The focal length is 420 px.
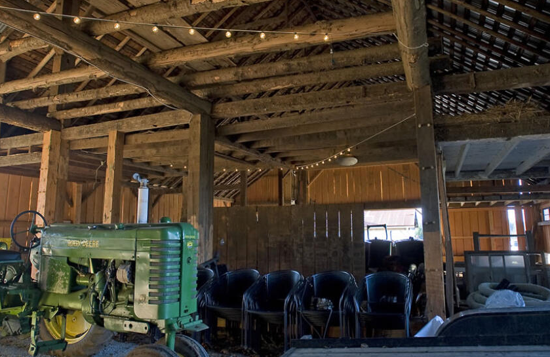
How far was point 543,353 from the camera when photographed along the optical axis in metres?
2.19

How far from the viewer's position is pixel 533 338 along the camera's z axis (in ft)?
7.79

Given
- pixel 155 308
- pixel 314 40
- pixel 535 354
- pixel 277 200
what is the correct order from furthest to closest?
pixel 277 200 > pixel 314 40 > pixel 155 308 > pixel 535 354

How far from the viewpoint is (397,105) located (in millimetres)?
6273

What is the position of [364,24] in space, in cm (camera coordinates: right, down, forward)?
(90, -156, 424)

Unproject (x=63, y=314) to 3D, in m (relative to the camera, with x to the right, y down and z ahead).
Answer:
(-2.00, 1.28, 4.06)

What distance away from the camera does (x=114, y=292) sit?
350 centimetres

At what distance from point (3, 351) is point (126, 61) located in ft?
12.4

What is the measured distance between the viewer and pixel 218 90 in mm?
6366

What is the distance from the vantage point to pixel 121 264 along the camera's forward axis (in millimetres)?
3478

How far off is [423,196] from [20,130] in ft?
28.0

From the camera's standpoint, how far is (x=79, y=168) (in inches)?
467

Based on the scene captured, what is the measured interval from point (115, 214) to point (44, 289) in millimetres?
3390

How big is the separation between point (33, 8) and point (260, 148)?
19.5 ft

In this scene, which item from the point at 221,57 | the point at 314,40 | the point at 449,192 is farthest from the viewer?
the point at 449,192

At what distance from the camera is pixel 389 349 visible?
2469 millimetres

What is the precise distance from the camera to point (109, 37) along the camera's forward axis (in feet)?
21.2

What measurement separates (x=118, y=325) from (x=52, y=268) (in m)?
0.98

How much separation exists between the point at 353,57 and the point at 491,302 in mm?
3145

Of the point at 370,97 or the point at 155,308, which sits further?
the point at 370,97

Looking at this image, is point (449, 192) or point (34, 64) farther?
point (449, 192)

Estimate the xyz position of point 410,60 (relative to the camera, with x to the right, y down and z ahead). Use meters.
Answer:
(1.33, -1.16, 4.11)

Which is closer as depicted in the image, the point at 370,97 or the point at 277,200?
the point at 370,97
